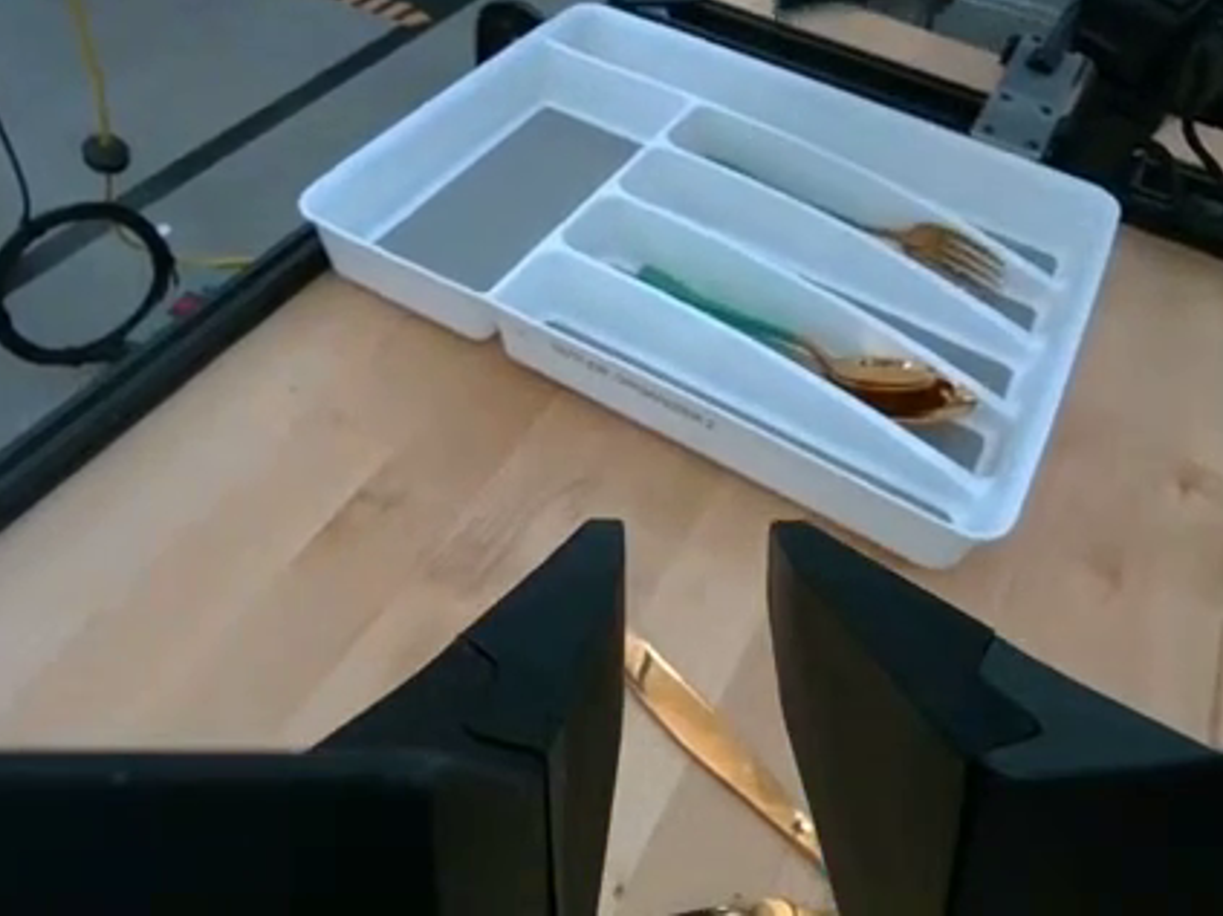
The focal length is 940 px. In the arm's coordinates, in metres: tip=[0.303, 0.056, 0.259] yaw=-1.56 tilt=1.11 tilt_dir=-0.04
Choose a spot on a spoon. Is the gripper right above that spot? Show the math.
Spoon: pixel (912, 394)
Going straight down, the gripper lands: below the picture
Offset right in the picture ≈ 0.161 m
Offset up in the picture ≈ 0.268 m
Picture right, in the arm's axes = (cos(yaw), sin(yaw)) = (cos(-1.56), sin(-1.56)) = (0.011, -1.000)
Picture up, in the arm's axes = (-sin(yaw), cos(yaw)) = (1.000, 0.011)
Move = offset right * picture right + offset up * picture up = 0.161 * (0.011, -1.000) + 0.268 * (1.000, 0.011) = (0.270, -0.158) m
New position = tip + move = (0.303, 0.056) + (0.270, -0.158) = (0.573, -0.102) m
Distance to move = sqrt(0.270^2 + (-0.158)^2) = 0.313 m
Lined up (within 0.02 m)? 0.313 >= 0.02, so no
